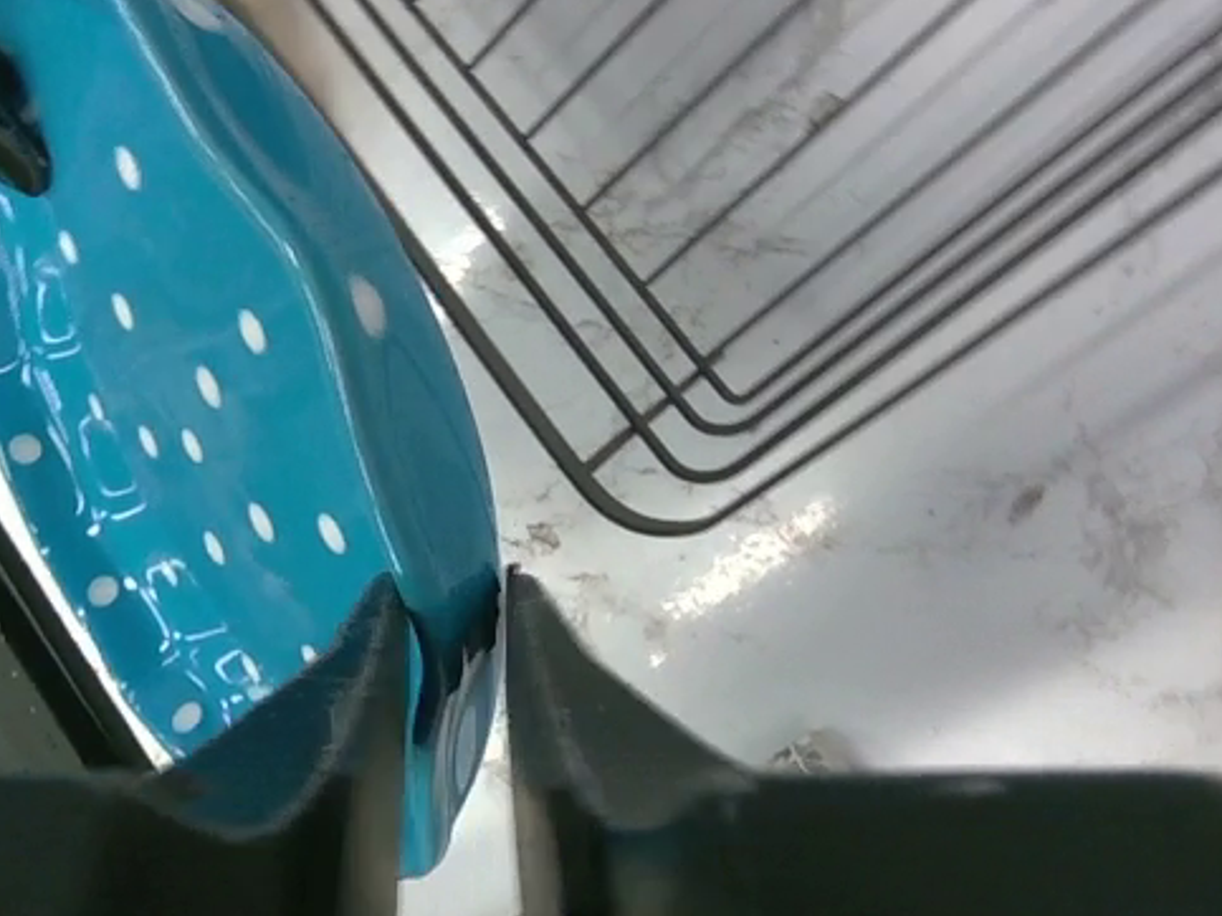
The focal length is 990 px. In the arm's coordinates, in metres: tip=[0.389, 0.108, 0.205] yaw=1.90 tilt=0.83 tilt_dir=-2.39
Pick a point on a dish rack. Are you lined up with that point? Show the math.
Dish rack: at (729, 398)
Going straight down, the gripper lands at: (458, 601)
Gap right in the image ≈ 0.008 m
Gap up in the image ≈ 0.020 m
Image right, in the arm's axes = (cos(yaw), sin(yaw)) = (cos(1.90), sin(1.90)) = (-0.323, 0.946)
Image up, in the arm's axes = (-sin(yaw), cos(yaw)) = (-0.946, -0.323)
Move = gap right × image right + gap up × image up = 0.008 × (-0.323, 0.946) + 0.020 × (-0.946, -0.323) = (-0.022, 0.001) m
Goal = tip + move = (0.389, 0.108) + (-0.022, 0.001) = (0.367, 0.109) m
Distance to move = √((-0.022)² + 0.001²) = 0.022 m
Lined up (within 0.02 m)? 0.022 ≥ 0.02, so no
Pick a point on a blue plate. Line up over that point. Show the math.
Blue plate: at (173, 360)
Going straight down, the gripper lands at: (458, 601)
Gap right in the image ≈ -0.087 m
Gap up in the image ≈ 0.035 m
Image right, in the arm's axes = (cos(yaw), sin(yaw)) = (cos(1.90), sin(1.90)) = (-0.323, 0.946)
Image up, in the arm's axes = (-sin(yaw), cos(yaw)) = (-0.946, -0.323)
Move = gap right × image right + gap up × image up = -0.087 × (-0.323, 0.946) + 0.035 × (-0.946, -0.323) = (-0.005, -0.094) m
Goal = tip + move = (0.389, 0.108) + (-0.005, -0.094) = (0.384, 0.014) m
Distance to move = √((-0.005)² + (-0.094)²) = 0.094 m
Already lined up (within 0.02 m)? 0.094 ≥ 0.02, so no
